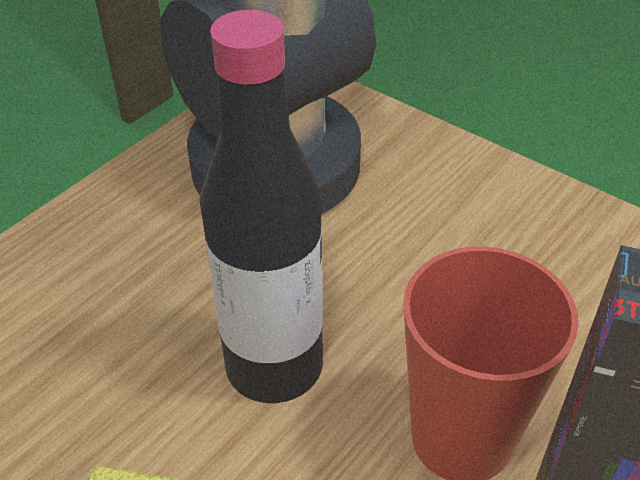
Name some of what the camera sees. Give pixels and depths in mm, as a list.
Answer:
- bottle (262, 219): 379 mm

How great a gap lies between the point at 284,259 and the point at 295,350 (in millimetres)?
75

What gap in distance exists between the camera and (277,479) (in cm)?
44.8

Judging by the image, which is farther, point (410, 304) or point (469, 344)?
point (469, 344)

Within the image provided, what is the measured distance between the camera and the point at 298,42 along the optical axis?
1.664 feet

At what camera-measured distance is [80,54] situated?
2432 mm

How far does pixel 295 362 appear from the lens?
0.459 m

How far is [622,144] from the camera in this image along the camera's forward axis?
6.948 feet

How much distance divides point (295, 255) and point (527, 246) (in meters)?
0.231

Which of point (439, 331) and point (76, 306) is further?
point (76, 306)

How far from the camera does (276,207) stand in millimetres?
378

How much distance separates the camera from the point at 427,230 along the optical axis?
58.1 cm

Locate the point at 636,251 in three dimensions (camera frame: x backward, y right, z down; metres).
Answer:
(-0.307, 0.118, 0.004)

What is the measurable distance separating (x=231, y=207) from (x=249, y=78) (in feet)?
0.221

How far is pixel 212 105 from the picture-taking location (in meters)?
0.539

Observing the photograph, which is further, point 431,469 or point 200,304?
point 200,304

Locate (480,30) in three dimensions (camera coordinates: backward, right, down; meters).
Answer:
(-2.507, 0.490, -0.640)

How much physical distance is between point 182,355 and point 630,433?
275 millimetres
